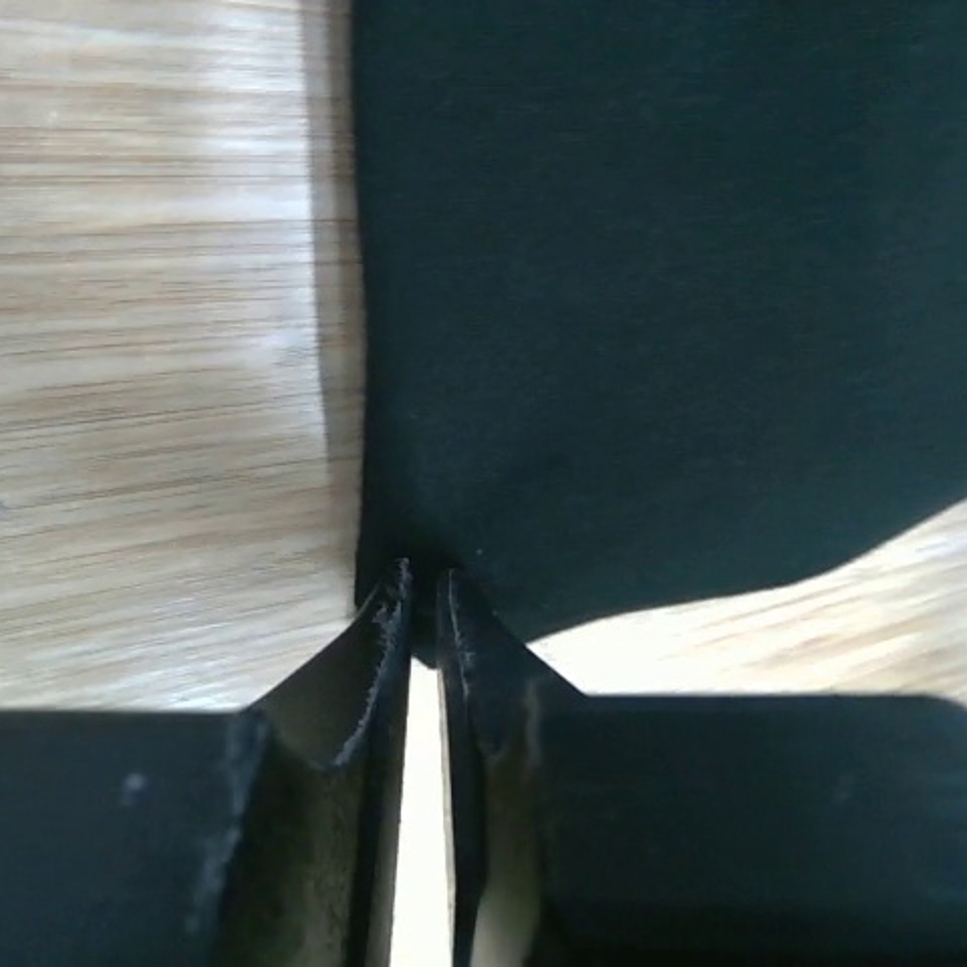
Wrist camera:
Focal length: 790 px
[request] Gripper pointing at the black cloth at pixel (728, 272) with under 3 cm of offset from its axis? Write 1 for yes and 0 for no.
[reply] 0
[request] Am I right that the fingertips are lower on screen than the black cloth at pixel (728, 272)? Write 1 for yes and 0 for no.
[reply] 1
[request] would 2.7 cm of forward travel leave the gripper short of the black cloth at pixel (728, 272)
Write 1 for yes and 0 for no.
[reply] 1
